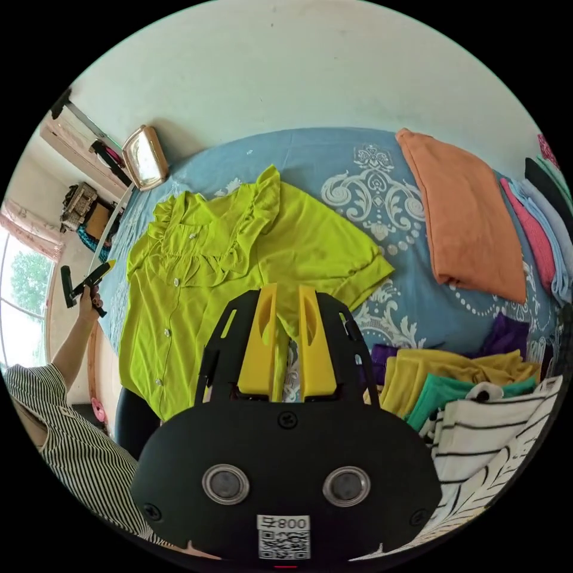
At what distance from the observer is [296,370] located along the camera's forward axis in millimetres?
272

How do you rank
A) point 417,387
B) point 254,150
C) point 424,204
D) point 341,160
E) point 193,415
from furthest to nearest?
1. point 254,150
2. point 341,160
3. point 424,204
4. point 417,387
5. point 193,415

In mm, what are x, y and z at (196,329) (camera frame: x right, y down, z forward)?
(-213, 89, 353)

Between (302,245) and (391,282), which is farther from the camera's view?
(302,245)

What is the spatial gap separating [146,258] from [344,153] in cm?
75.6

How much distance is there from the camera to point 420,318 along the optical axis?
231 mm

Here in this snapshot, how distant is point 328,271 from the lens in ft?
0.957

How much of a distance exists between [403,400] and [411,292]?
18.3 cm

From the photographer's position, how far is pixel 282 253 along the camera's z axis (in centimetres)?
32.9

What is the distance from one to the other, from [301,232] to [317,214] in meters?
0.056

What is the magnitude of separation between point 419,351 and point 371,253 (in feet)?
0.574

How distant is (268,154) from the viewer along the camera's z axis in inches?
17.45

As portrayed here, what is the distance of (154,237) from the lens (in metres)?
0.478

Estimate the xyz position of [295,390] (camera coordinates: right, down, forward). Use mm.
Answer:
(16, 174, 264)

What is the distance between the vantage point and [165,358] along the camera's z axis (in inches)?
14.16

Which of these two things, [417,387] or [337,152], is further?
[337,152]

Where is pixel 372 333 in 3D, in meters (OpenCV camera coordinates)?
(0.143, 0.071, 0.252)

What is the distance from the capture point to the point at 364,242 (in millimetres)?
277

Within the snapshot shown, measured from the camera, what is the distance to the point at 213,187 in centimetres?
48.4

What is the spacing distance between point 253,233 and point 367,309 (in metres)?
0.268

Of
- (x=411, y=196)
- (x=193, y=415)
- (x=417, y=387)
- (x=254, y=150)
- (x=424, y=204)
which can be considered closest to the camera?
(x=193, y=415)

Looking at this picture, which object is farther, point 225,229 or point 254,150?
point 254,150

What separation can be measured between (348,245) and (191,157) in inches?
37.95
